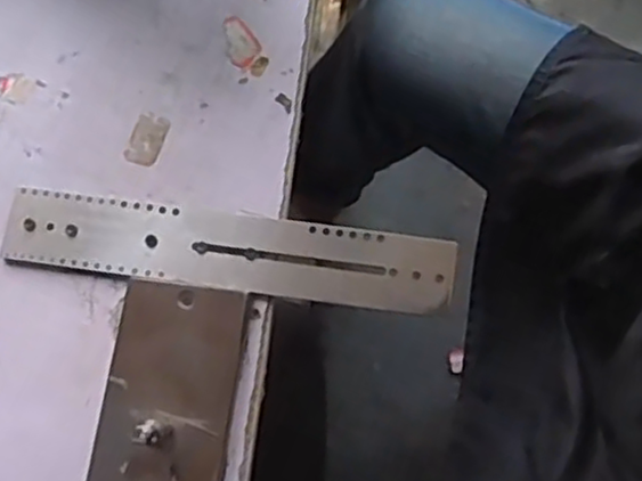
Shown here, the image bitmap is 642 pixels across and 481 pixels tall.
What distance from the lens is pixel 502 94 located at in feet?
1.89

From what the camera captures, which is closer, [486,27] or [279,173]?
[279,173]

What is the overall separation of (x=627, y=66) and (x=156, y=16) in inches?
14.08

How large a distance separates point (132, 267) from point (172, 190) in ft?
0.19

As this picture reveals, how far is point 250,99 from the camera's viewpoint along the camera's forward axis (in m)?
0.54

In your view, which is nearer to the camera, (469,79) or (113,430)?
(113,430)

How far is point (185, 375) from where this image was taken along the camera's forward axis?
505 mm

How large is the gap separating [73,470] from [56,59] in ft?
0.91

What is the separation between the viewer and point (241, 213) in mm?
523

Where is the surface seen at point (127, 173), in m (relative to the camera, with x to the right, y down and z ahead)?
(-0.133, -0.047, 0.536)

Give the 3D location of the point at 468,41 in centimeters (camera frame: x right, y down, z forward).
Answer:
(11.4, -15.5, 58.3)

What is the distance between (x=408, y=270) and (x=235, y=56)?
0.20 meters

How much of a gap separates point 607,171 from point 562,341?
13.5 cm

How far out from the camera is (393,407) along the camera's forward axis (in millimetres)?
1163

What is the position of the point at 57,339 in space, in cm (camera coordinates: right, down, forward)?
(-17.2, 6.2, 52.6)

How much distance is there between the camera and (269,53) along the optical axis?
54.1 cm

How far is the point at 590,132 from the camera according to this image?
1.820 feet

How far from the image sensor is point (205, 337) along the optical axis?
1.661 feet

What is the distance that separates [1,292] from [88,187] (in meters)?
0.09

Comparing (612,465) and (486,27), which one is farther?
(486,27)

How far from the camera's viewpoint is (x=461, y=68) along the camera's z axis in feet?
1.93
